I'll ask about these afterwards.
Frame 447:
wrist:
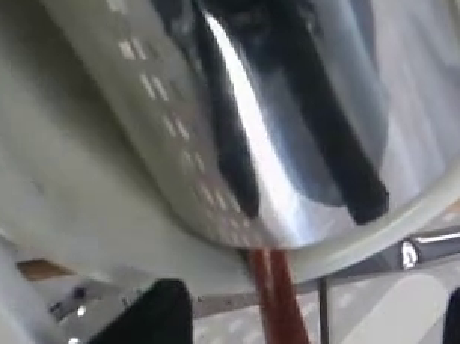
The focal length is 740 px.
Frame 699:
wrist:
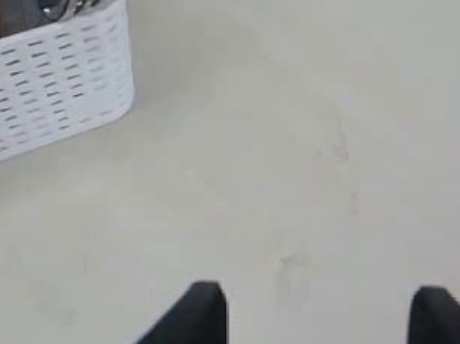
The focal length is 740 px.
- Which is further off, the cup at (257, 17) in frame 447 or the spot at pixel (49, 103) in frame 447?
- the spot at pixel (49, 103) in frame 447
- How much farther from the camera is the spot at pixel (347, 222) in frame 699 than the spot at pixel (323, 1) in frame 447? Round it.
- 0.23 meters
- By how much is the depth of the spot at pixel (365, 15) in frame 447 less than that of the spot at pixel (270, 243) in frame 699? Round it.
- 0.22 meters
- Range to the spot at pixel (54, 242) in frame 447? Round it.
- about 0.14 meters
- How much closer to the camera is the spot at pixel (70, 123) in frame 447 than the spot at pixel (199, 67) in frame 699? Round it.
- 0.23 meters
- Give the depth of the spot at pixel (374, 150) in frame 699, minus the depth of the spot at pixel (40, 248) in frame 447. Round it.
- 0.22 meters
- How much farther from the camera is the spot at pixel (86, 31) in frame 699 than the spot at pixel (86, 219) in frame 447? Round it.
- 0.14 meters
